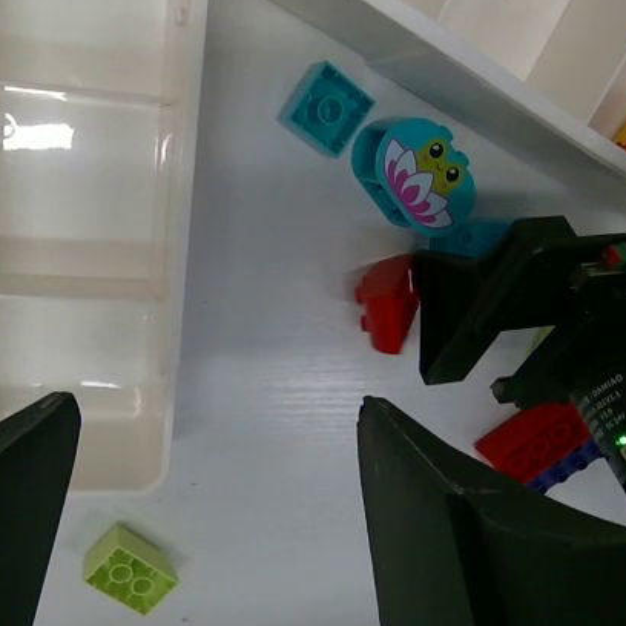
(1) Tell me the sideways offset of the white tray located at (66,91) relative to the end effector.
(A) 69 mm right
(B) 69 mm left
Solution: (B) 69 mm left
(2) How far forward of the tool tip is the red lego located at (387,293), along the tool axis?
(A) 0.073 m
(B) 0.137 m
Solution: (B) 0.137 m
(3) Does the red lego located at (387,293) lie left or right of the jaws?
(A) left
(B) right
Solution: (B) right
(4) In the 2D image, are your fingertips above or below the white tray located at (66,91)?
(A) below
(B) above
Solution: (A) below
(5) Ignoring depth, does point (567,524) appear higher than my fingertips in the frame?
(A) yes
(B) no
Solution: (B) no
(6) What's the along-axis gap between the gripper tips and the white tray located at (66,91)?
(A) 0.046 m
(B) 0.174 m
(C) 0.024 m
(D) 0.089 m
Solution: (B) 0.174 m
